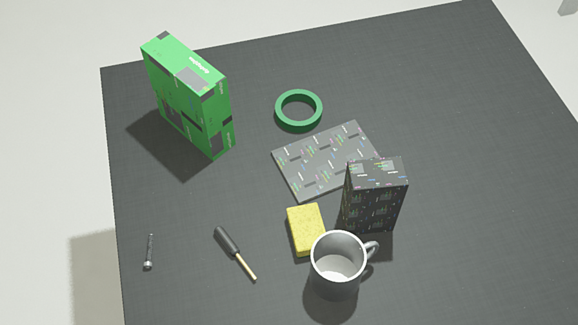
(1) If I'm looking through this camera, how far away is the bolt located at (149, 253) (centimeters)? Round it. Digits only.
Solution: 99
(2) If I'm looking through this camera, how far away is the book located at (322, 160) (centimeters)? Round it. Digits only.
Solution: 110
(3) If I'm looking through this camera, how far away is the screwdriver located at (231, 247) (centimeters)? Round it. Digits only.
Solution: 98
